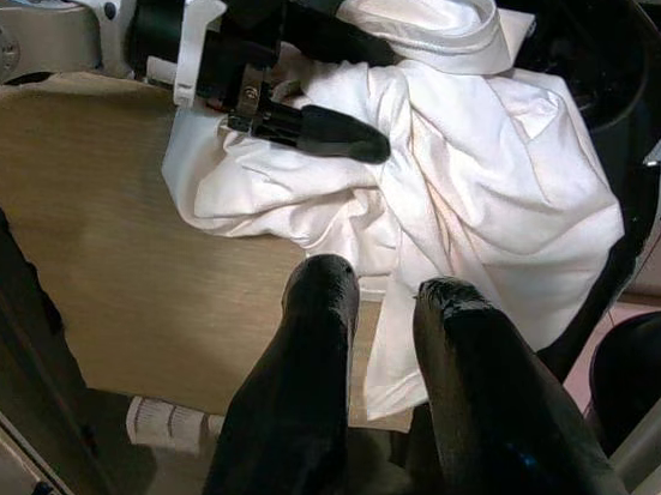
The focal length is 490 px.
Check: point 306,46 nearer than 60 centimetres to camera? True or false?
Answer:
True
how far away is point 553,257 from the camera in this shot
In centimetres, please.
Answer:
Roughly 26.3 centimetres
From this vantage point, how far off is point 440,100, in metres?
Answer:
Roughly 0.252 metres
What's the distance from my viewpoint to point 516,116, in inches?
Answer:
Roughly 10.0 inches
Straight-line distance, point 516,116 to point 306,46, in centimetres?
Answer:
Roughly 12.4 centimetres
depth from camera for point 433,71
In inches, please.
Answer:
Roughly 10.0 inches
